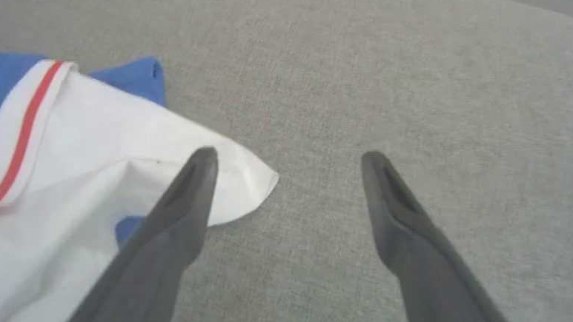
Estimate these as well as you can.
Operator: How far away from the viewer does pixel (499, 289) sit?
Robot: The depth is 16.0 centimeters.
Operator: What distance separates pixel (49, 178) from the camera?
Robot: I'd estimate 15.4 centimeters.
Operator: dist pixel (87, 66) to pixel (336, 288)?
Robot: About 16.8 centimeters, straight-line.
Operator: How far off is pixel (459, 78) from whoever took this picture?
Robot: It's 21.2 centimeters away.
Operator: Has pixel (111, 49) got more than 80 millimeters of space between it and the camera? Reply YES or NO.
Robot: YES
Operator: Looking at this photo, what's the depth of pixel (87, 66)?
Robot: Around 19.0 centimeters.
